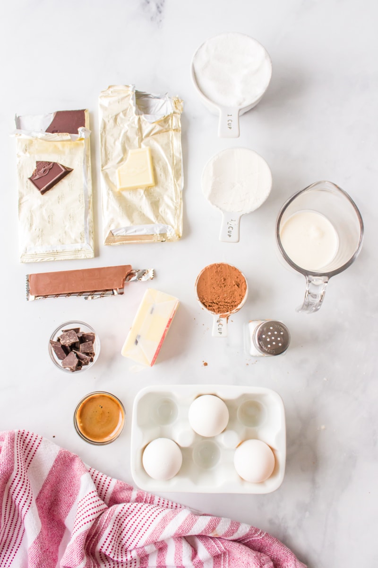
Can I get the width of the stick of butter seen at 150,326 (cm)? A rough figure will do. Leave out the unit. 4
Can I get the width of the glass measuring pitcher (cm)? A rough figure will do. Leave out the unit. 9
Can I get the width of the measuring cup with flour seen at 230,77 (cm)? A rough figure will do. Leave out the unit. 8
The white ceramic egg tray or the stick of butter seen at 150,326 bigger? white ceramic egg tray
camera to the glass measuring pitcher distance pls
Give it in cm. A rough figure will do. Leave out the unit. 58
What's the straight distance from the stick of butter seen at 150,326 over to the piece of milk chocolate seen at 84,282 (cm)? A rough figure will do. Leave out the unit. 9
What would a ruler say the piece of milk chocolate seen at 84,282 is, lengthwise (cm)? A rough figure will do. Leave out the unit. 15
